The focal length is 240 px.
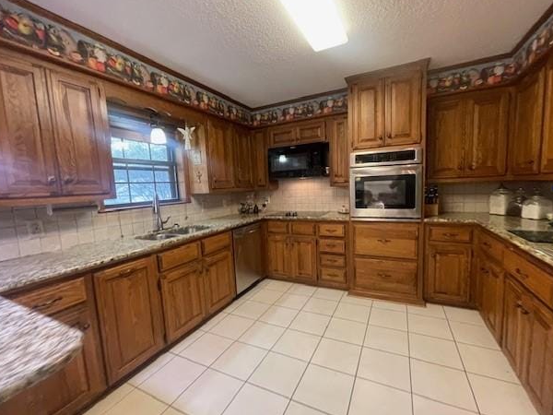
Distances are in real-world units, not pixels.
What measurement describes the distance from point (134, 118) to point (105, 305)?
1.77 meters

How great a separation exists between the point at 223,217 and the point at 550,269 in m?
3.15

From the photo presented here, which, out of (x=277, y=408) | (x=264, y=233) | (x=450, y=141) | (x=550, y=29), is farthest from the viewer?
(x=264, y=233)

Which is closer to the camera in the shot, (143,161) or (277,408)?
(277,408)

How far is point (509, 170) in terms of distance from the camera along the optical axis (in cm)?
238

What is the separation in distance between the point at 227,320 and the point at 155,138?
1.90 meters

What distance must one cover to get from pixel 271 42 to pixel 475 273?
111 inches

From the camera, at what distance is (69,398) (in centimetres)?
144

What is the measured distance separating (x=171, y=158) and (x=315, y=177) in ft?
6.32

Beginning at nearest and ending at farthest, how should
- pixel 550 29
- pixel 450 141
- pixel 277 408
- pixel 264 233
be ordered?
pixel 277 408 < pixel 550 29 < pixel 450 141 < pixel 264 233

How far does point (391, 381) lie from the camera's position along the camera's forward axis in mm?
1591

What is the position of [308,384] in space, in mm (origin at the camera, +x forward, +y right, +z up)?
(1615, 213, -1179)

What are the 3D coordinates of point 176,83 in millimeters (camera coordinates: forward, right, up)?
(2574, -1030, 1277)

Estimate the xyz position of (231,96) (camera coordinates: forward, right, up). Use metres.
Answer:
(3.20, -0.58, 1.43)

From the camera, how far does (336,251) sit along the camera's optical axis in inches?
117

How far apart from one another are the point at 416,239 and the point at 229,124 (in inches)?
104

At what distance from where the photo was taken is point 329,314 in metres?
2.46

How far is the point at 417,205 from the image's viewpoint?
8.05ft

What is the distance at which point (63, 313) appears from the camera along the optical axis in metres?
1.41

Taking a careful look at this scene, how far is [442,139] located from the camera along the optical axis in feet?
8.61

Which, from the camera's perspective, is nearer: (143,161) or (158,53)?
(158,53)

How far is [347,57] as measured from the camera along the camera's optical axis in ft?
7.49

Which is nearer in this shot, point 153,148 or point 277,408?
point 277,408
